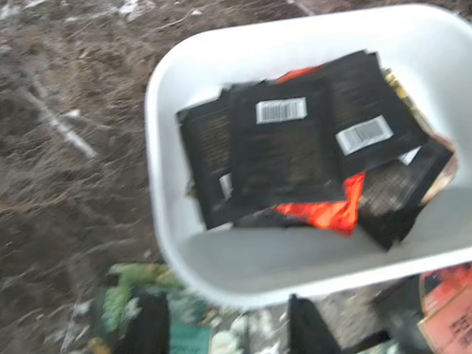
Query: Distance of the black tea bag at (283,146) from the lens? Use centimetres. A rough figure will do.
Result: That's 23 centimetres.
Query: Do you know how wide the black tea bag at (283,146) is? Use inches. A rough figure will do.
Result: The black tea bag at (283,146): about 3 inches.
